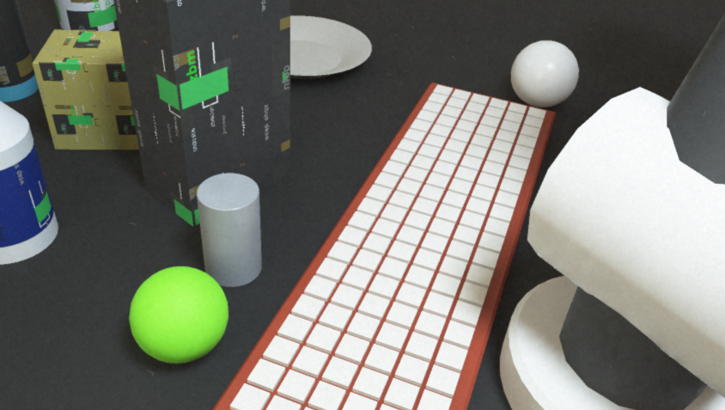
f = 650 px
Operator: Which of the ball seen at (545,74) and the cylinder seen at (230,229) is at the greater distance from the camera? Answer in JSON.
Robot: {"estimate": "ball"}
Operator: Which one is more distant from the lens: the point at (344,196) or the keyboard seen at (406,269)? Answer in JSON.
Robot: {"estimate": "point at (344,196)"}
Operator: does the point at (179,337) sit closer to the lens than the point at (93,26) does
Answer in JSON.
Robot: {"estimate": true}
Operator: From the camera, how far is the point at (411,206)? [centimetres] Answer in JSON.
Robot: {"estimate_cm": 50.8}
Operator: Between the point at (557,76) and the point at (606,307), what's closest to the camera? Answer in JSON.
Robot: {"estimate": "point at (606,307)"}
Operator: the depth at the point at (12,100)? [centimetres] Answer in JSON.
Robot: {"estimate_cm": 61.3}
